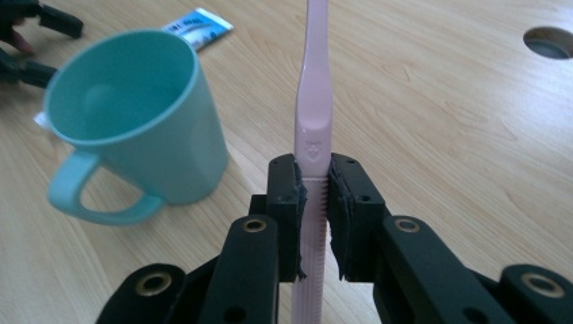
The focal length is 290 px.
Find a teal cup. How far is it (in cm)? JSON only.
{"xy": [130, 105], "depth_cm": 21.6}
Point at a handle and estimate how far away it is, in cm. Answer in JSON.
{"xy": [80, 165], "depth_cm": 14.7}
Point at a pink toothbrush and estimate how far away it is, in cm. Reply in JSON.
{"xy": [312, 119], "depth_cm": 8.4}
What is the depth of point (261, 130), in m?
0.263
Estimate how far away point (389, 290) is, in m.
0.069
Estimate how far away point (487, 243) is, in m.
0.197
